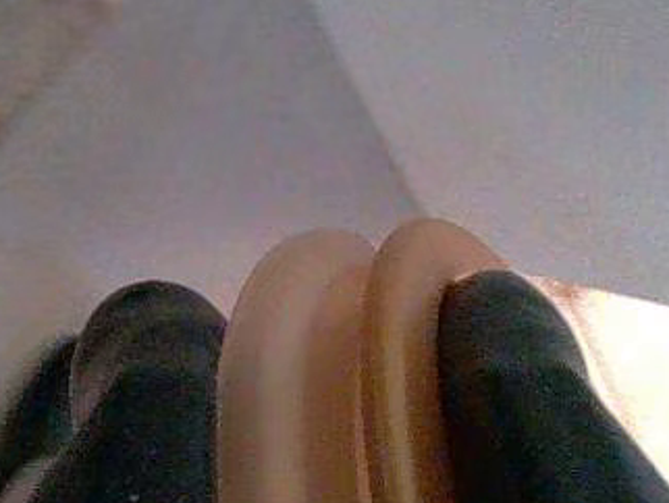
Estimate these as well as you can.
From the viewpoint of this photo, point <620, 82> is 388 mm away.
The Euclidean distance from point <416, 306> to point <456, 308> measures 5 mm.
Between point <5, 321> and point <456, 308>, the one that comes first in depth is point <456, 308>.
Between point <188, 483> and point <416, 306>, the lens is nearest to point <188, 483>.
